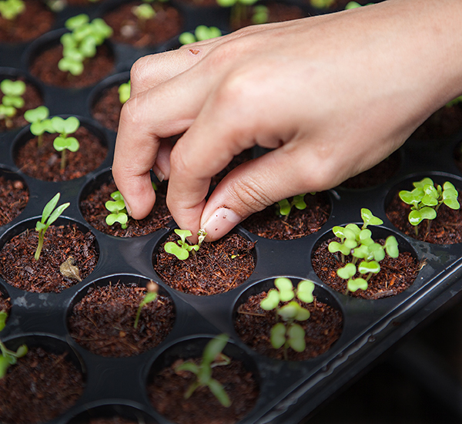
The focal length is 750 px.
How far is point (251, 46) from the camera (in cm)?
29.2
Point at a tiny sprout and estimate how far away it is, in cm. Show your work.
Pixel: (206, 369)
Endpoints: (205, 386), (215, 337)
Span in the image = √((215 - 205)² + (386 - 337)²) = 50 px
Real span ≈ 1.8 cm
Distance = focal length × real span / span in the image = 750 × 1.8 / 50 = 27.0 cm
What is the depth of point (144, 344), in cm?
29.7
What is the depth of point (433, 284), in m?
0.307
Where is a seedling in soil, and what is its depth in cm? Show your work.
Pixel: (361, 251)
Endpoints: (352, 291), (369, 210)
Span in the image = √((369 - 352)² + (291 - 210)²) = 83 px
Real span ≈ 3.3 cm
Distance = focal length × real span / span in the image = 750 × 3.3 / 83 = 29.8 cm
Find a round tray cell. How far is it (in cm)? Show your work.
Pixel: (266, 321)
Endpoints: (233, 316), (342, 327)
Span in the image = √((342 - 233)² + (327 - 316)²) = 110 px
Real span ≈ 4.4 cm
Distance = focal length × real span / span in the image = 750 × 4.4 / 110 = 30.0 cm
